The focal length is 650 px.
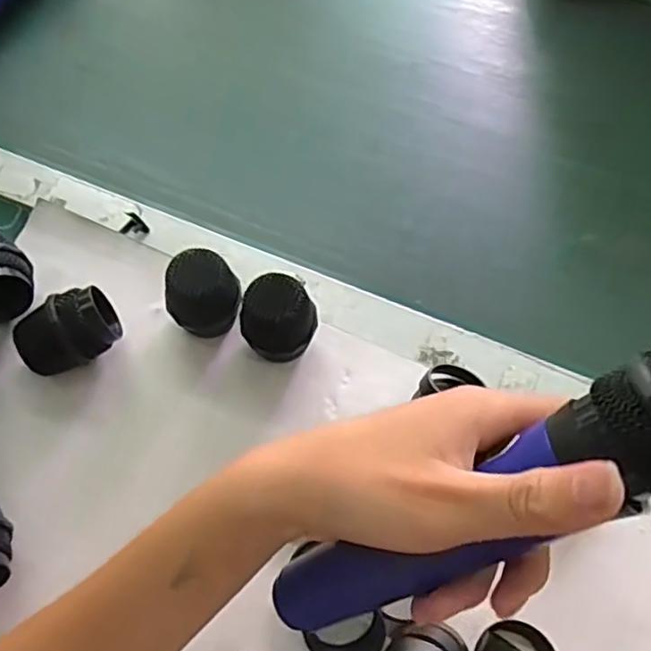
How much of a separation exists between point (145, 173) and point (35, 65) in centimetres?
17.5

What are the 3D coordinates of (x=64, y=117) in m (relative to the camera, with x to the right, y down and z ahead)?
(-0.223, -0.177, 0.557)

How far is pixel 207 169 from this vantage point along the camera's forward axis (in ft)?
1.745

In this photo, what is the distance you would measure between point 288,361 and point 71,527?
0.170 metres

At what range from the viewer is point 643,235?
19.67 inches

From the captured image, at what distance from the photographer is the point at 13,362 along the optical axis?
1.416 ft

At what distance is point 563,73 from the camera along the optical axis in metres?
0.610

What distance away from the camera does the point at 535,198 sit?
1.746 ft

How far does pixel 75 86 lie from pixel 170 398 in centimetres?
32.4

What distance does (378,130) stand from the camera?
56.7cm

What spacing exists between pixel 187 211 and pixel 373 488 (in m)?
0.337

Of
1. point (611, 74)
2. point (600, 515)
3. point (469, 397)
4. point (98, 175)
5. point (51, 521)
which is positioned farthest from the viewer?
point (611, 74)

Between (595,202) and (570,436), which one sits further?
(595,202)

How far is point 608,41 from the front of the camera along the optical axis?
627mm

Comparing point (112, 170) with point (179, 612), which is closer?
point (179, 612)

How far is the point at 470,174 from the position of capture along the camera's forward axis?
54.6 cm

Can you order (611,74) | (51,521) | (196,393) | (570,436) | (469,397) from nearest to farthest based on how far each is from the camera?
(570,436), (469,397), (51,521), (196,393), (611,74)

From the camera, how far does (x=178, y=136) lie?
1.804 ft

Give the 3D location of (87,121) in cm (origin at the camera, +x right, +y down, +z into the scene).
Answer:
(-20.2, -17.2, 55.4)

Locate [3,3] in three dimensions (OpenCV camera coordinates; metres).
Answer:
(-0.291, -0.290, 0.592)

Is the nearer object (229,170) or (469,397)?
(469,397)

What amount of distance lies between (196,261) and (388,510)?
231 mm

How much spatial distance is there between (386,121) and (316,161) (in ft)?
0.248
